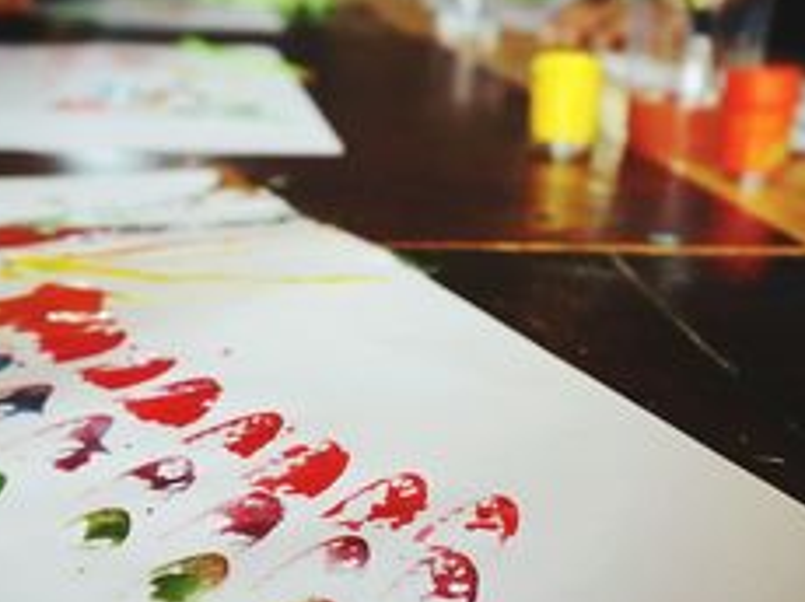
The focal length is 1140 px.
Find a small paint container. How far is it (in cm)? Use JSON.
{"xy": [757, 120], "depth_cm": 59.7}
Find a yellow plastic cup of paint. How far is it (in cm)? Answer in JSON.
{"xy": [565, 103], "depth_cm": 63.6}
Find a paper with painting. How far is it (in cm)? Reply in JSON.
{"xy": [68, 99], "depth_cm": 71.7}
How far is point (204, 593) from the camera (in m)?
0.297
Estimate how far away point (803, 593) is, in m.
0.300
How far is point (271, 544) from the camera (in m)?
0.313
